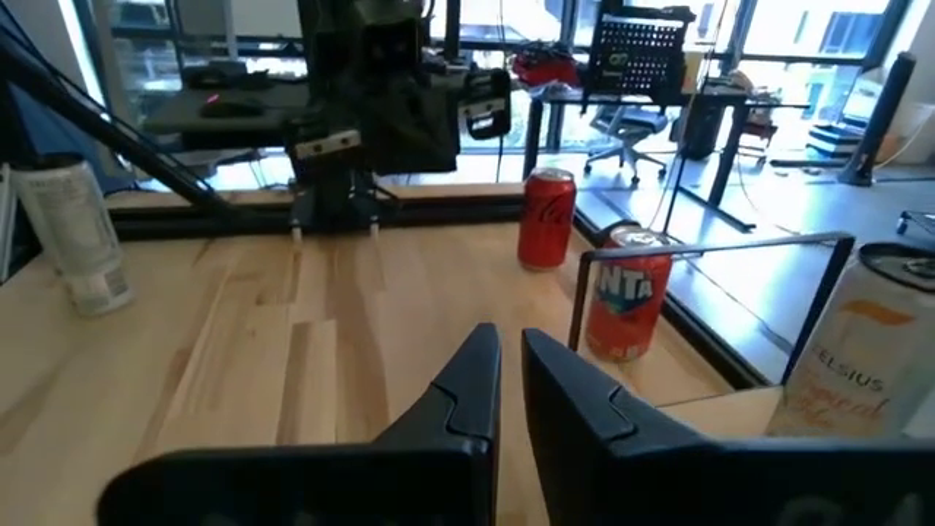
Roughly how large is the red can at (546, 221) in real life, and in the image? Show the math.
Actual span: about 12.8 cm
Edges: (541, 269), (552, 169)
Span in pixels = sqrt((552 - 541)^2 + (269 - 169)^2) = 101 px
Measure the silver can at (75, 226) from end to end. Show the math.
Actual span: about 15.6 cm
Edges: (42, 156), (113, 308)
Span in pixels = sqrt((113 - 42)^2 + (308 - 156)^2) = 168 px
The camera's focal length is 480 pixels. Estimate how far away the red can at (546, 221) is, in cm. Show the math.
Distance = focal length * actual span / span in pixels = 480 * 12.8 / 101 = 60.8 cm
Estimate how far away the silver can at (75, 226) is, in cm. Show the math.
Distance = focal length * actual span / span in pixels = 480 * 15.6 / 168 = 44.6 cm
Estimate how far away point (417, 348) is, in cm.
47.3
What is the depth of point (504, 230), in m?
0.734
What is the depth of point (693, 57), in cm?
247.7
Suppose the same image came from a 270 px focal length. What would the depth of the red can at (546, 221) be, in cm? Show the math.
Distance = focal length * actual span / span in pixels = 270 * 12.8 / 101 = 34.2 cm
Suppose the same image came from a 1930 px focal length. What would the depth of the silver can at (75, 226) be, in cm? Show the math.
Distance = focal length * actual span / span in pixels = 1930 * 15.6 / 168 = 179.2 cm
